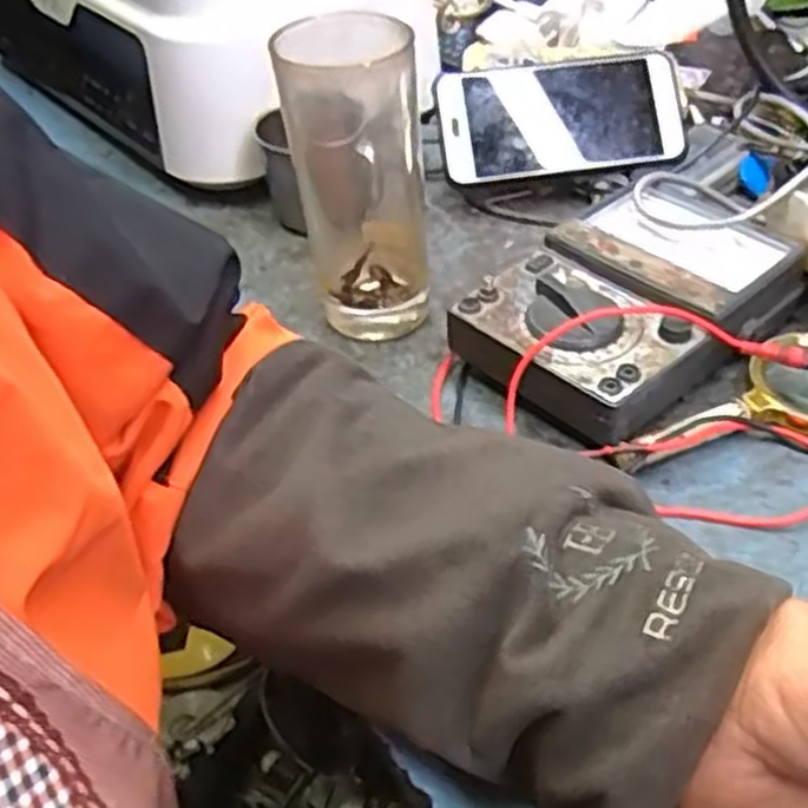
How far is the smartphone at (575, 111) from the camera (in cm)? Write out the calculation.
Opposite edges: (440, 135), (682, 106)
Real size across the line of sight ≈ 15.8 cm
Size in the image = √((682 - 440)² + (135 - 106)²) = 244 px
Focal length ≈ 910 px
Distance = focal length · real size / size in the image = 910 · 15.8 / 244 = 58.9 cm
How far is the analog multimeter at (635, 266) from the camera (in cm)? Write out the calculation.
Opposite edges: (531, 411), (764, 230)
Real size across the line of sight ≈ 15.4 cm
Size in the image = √((764 - 531)² + (411 - 230)²) = 295 px
Distance = focal length · real size / size in the image = 910 · 15.4 / 295 = 47.5 cm
